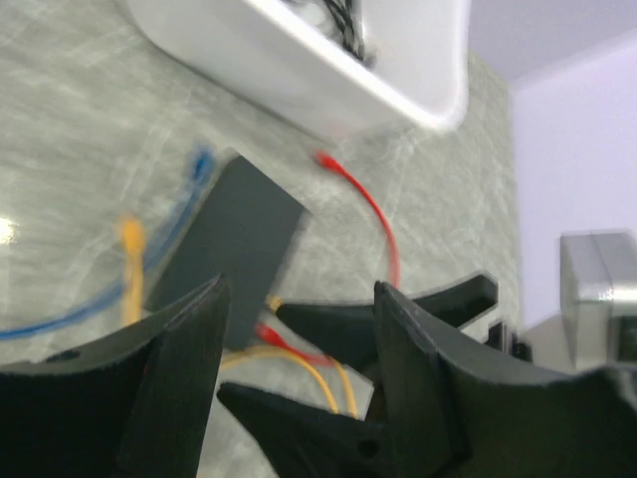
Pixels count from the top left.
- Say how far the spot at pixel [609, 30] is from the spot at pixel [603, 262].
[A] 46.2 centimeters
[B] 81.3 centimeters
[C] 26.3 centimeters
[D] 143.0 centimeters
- [B]
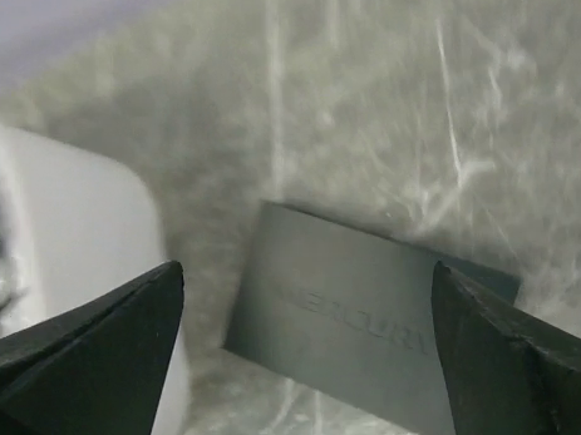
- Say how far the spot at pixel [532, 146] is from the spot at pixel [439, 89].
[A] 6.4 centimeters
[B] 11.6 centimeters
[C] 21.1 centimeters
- [A]
